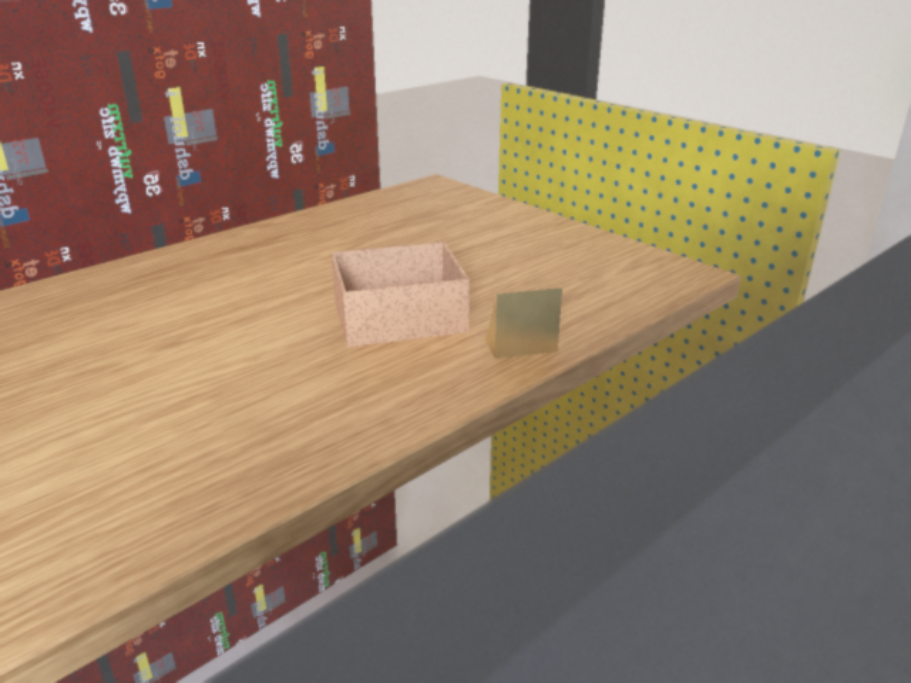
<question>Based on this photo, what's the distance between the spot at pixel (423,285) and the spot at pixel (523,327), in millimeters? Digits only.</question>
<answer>103</answer>
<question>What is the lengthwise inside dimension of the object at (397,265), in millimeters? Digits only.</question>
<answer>116</answer>
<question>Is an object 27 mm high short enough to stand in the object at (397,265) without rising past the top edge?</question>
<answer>yes</answer>
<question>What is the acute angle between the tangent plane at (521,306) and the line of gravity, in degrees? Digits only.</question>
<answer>0</answer>
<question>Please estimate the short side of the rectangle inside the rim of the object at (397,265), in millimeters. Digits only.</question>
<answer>95</answer>
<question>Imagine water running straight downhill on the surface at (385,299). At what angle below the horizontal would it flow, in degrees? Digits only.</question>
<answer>90</answer>
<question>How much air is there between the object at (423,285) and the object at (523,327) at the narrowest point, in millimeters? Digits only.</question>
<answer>23</answer>
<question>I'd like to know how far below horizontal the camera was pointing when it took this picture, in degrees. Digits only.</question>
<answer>29</answer>
